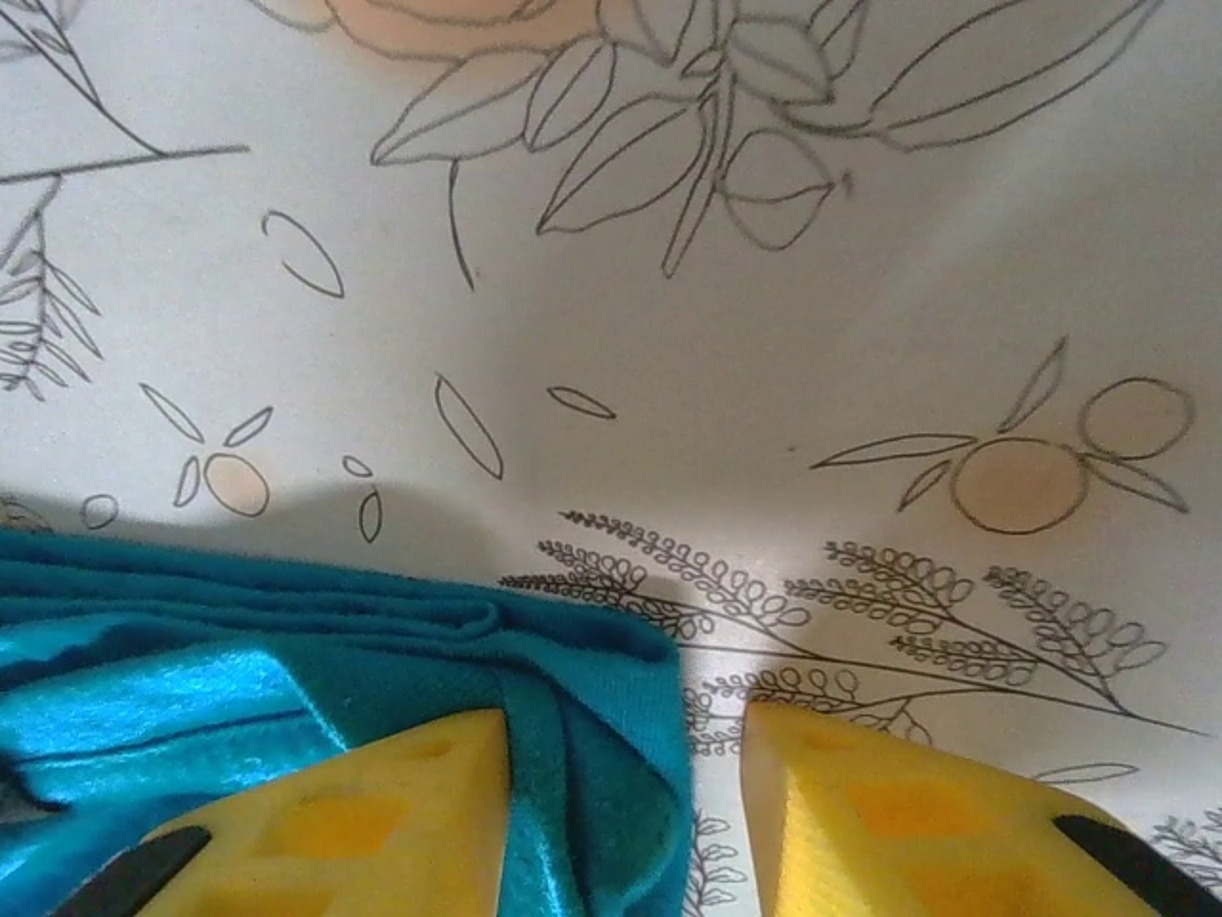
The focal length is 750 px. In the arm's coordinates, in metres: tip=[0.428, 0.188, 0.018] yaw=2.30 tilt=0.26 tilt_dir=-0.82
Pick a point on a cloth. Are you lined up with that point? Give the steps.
Cloth: pixel (172, 679)
Where the gripper would land: (626, 742)
Gap right in the picture ≈ -0.056 m
Gap up in the picture ≈ 0.007 m
Picture right, in the arm's axes = (cos(yaw), sin(yaw)) = (cos(2.30), sin(2.30)) = (-0.666, 0.746)
Picture up, in the arm's axes = (-sin(yaw), cos(yaw)) = (-0.746, -0.666)
Move = gap right × picture right + gap up × picture up = -0.056 × (-0.666, 0.746) + 0.007 × (-0.746, -0.666) = (0.032, -0.046) m
Goal = tip + move = (0.428, 0.188) + (0.032, -0.046) = (0.460, 0.142) m
Length of the move = √(0.032² + (-0.046)²) = 0.056 m
Lined up (within 0.02 m)? 0.056 ≥ 0.02, so no
